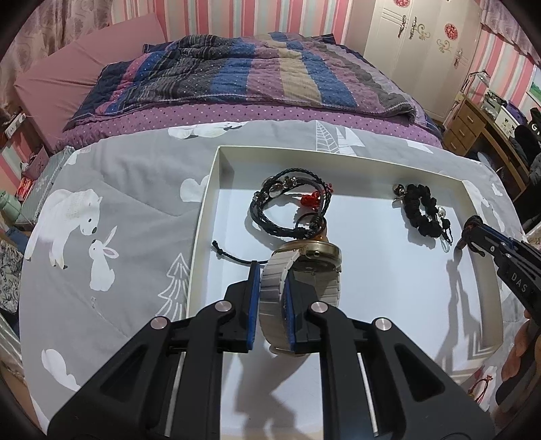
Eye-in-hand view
**Question:** what depth is the spot at pixel [396, 108] at
**Answer:** 778 mm

**Question:** Which is closer: the spot at pixel [338, 240], the spot at pixel [146, 292]?
**Answer:** the spot at pixel [146, 292]

**Question:** Taking the spot at pixel [374, 302] as the closer one, how much farther is the spot at pixel [243, 78]?
**Answer:** 683 mm

**Question:** Estimate depth: the spot at pixel [282, 56].
**Answer:** 1091 mm

